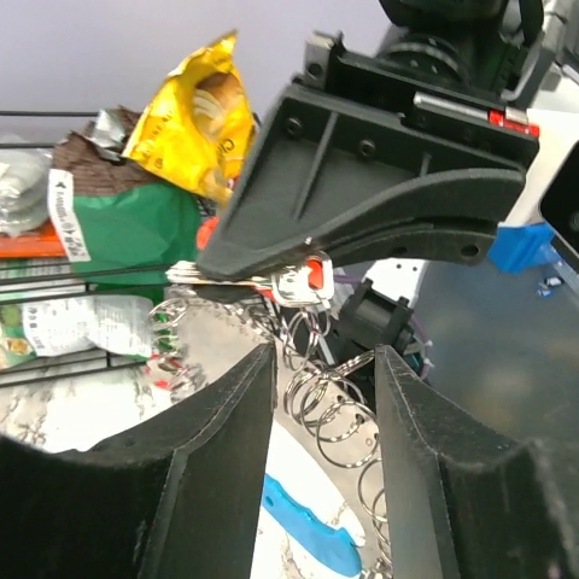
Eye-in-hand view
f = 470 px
Pushed sideways the long way to the frame's border, which border does the white tag near x=60, y=180 hit, left or right?
Answer: right
To slide the yellow bag near x=192, y=138 toward the centre of the photo, which side of it should you push on, left or right?
Answer: left
Which side should I shove the white tag near x=60, y=180 from, left or right, so it slides out of the frame across the more distant side edge?
Answer: left
Turning the photo upside down by spinning it 180 degrees, on which side would the yellow bag near x=192, y=138 appear, right or left?
Answer: right
